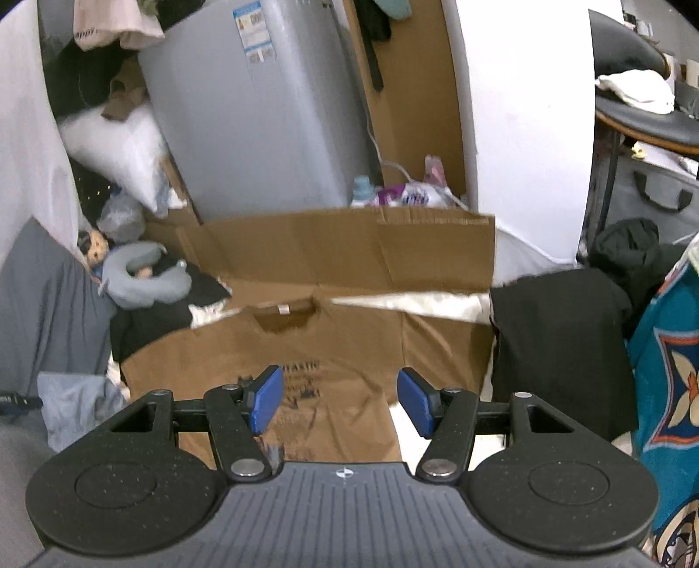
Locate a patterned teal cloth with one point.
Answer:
(673,393)

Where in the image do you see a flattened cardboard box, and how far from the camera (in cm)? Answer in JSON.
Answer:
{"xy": [350, 249], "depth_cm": 78.7}

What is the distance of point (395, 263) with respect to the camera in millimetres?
752

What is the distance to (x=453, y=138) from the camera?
819mm

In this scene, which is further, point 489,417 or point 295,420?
point 295,420

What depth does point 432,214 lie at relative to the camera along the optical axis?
2.166 feet

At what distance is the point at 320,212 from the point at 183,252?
51.7cm

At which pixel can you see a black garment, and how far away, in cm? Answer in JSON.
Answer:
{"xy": [564, 345], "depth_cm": 45.8}

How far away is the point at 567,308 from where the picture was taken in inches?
19.62

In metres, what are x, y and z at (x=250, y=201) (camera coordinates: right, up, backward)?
(-0.288, 0.273, -0.840)

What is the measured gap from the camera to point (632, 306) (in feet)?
1.653

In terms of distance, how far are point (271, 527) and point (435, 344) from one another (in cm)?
62.8

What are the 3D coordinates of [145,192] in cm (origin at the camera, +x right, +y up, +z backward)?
(-62.9, 32.2, -79.2)

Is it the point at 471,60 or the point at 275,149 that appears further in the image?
the point at 275,149

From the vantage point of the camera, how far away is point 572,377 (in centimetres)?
42.8

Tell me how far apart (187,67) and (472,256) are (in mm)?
833

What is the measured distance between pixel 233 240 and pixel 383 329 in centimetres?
50.7

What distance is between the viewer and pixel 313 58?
607mm

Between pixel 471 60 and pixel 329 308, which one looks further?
pixel 329 308

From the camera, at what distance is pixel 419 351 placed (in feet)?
2.136
